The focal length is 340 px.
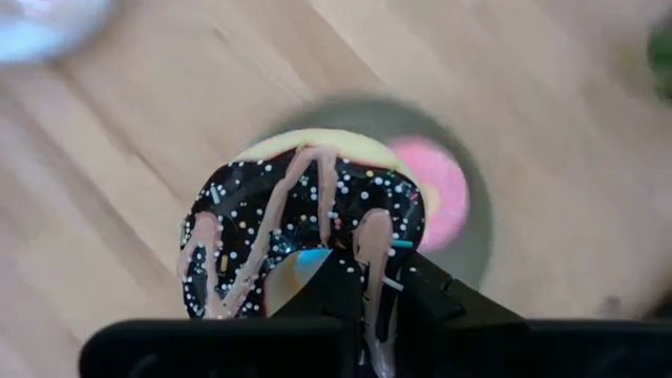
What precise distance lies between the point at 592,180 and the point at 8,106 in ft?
1.63

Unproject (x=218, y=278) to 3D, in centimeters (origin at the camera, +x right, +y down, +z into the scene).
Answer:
(-3.5, 2.6, 10.0)

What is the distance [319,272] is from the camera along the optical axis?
0.08 metres

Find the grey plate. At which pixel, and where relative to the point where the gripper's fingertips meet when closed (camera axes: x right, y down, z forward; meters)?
(478, 236), offset (0.103, 0.019, 0.164)

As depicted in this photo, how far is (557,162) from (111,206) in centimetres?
37.2

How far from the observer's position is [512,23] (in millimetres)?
283

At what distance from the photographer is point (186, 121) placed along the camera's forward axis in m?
0.28

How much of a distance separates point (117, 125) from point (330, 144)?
26.8 centimetres

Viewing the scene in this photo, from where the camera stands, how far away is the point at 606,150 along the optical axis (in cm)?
27.6

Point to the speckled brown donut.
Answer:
(305,236)

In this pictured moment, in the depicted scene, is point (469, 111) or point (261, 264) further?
point (469, 111)

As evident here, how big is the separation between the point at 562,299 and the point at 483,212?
0.09 m

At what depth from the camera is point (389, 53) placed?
0.28 metres

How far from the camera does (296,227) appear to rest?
96mm

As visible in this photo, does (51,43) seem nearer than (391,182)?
No

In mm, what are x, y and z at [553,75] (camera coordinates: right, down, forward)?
(181, -96, 280)

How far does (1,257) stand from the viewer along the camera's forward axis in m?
0.28

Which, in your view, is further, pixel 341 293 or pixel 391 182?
pixel 391 182

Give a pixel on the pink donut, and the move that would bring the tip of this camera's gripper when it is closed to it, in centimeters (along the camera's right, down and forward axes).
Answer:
(433, 189), offset (6.3, -1.9, 15.2)

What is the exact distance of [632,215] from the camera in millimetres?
273
